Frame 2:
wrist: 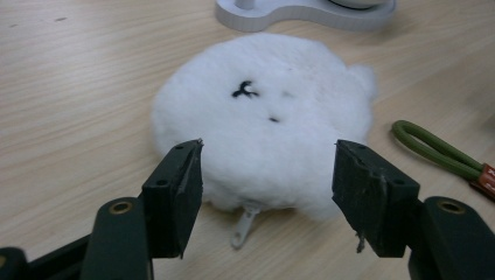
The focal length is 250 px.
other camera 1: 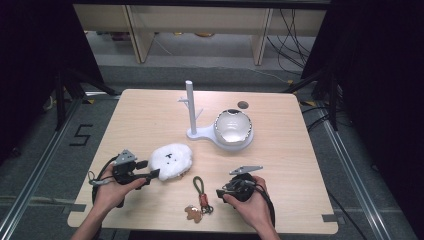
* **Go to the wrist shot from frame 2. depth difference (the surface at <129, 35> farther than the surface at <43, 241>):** 9 cm
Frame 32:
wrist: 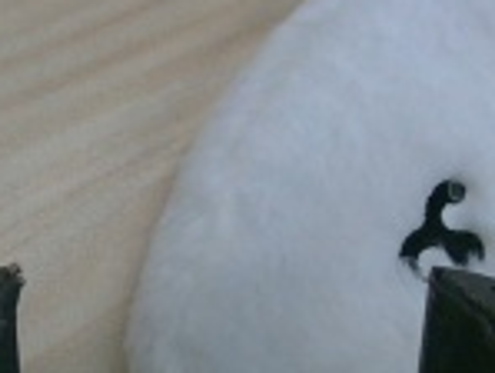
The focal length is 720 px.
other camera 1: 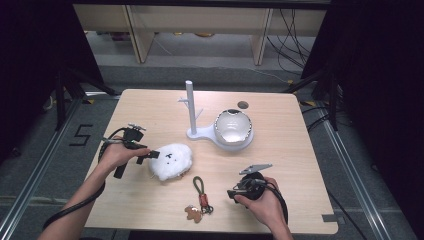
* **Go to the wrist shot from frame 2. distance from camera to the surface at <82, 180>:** 13 cm
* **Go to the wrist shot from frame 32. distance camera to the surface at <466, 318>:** 9 cm
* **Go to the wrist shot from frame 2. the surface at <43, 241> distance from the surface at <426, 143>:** 24 cm
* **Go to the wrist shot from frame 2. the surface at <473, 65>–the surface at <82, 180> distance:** 35 cm
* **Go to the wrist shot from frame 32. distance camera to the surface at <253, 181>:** 15 cm
